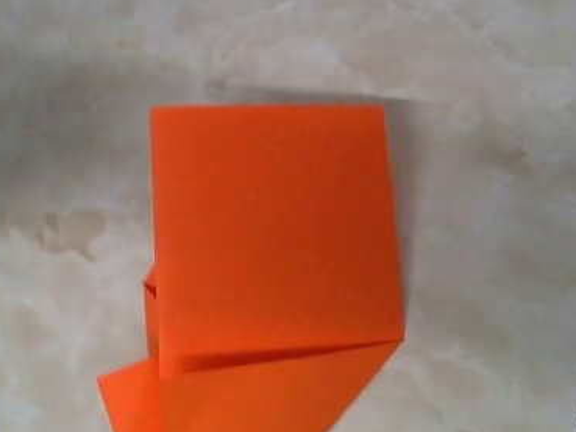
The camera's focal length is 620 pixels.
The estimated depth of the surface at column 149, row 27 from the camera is 35.9 cm.
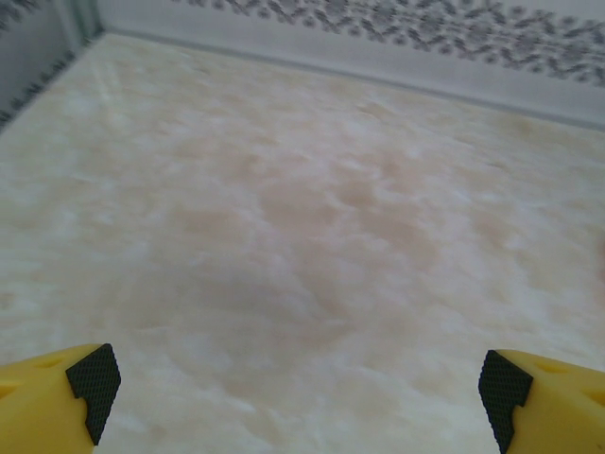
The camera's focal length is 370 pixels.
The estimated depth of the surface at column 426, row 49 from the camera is 47.6 cm.
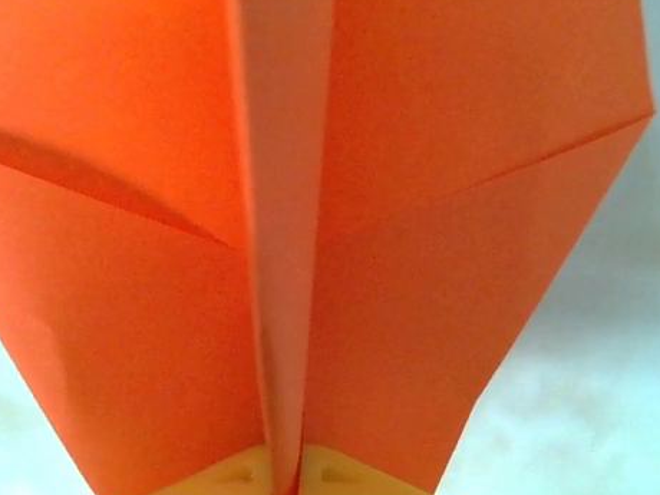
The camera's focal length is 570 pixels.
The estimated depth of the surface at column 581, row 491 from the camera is 13.0 cm.
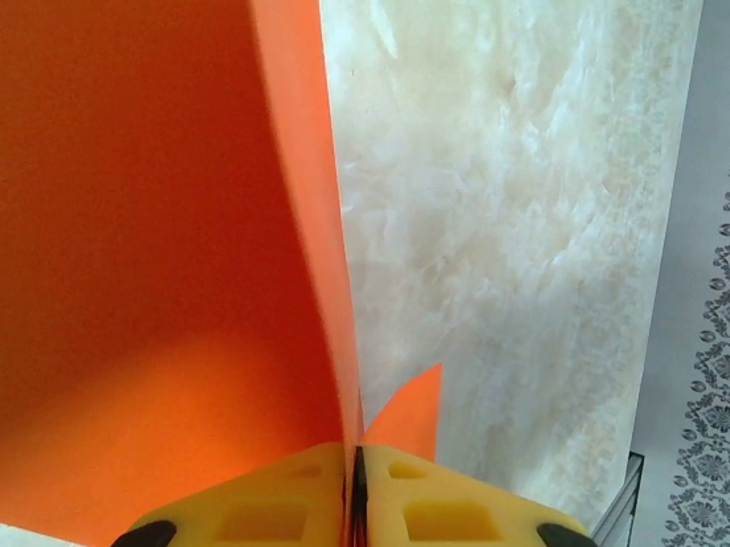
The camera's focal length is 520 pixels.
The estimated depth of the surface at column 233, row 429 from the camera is 12.6 cm.
